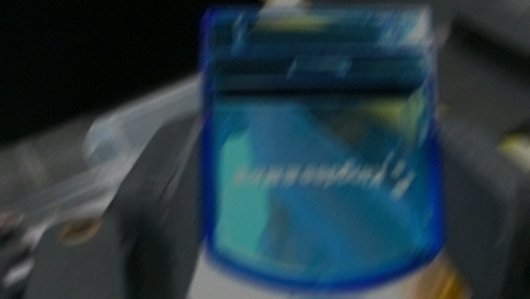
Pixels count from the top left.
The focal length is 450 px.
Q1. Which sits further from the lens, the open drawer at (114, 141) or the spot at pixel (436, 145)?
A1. Of the spot at pixel (436, 145) and the open drawer at (114, 141), the one farther from the camera is the open drawer at (114, 141).

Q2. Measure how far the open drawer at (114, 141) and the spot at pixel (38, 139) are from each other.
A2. The spot at pixel (38, 139) lies at a distance from the open drawer at (114, 141) of about 1.553 m.

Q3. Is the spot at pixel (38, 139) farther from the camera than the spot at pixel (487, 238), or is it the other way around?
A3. From the camera's viewpoint, the farther of the spot at pixel (38, 139) and the spot at pixel (487, 238) is the spot at pixel (38, 139).

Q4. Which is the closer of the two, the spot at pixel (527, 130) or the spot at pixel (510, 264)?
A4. Weighing the spot at pixel (527, 130) against the spot at pixel (510, 264) for camera distance, the nearer is the spot at pixel (510, 264).

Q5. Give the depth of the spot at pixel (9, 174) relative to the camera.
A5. The distance between the lens and the spot at pixel (9, 174) is 1.453 m.

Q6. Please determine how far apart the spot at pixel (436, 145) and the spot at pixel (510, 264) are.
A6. Between the spot at pixel (436, 145) and the spot at pixel (510, 264), the distance is 0.031 m.

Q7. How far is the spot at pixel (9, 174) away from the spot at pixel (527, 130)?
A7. The distance of the spot at pixel (9, 174) from the spot at pixel (527, 130) is about 1.592 m.

